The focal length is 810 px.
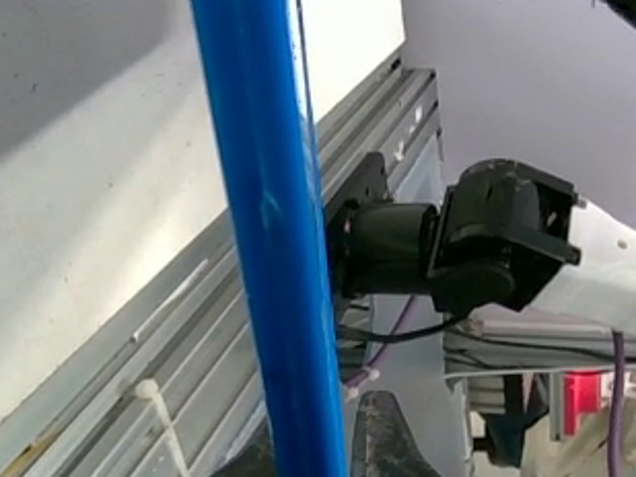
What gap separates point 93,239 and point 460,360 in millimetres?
612

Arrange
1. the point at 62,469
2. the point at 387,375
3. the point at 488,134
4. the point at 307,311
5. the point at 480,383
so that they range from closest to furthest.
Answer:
1. the point at 307,311
2. the point at 62,469
3. the point at 387,375
4. the point at 488,134
5. the point at 480,383

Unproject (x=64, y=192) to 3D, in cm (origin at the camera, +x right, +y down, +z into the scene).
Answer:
(-9.0, -1.6, 29.9)

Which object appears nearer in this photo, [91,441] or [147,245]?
[91,441]

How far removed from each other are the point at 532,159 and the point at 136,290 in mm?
545

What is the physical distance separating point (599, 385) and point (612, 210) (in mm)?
838

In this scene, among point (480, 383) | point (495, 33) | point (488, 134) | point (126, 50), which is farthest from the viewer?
point (480, 383)

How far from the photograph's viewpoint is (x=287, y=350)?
0.066 meters

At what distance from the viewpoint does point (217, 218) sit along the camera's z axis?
40.4 centimetres

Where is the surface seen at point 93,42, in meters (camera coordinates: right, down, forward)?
(-0.083, -0.073, 0.316)

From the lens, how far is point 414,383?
746mm

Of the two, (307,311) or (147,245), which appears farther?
(147,245)

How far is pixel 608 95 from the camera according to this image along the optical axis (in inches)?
28.94

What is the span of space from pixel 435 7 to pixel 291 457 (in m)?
0.722

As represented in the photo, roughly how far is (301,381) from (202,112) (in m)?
0.334

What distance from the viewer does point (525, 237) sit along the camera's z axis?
0.469 meters

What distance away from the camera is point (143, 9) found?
34.8cm

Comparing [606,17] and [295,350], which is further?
[606,17]

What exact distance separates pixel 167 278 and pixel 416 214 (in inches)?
8.33

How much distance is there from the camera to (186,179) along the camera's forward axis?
14.84 inches

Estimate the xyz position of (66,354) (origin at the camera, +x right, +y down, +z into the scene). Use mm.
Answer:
(-91, 43, 298)

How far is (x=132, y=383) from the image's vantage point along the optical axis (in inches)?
13.46

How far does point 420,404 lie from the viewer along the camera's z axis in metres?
0.764
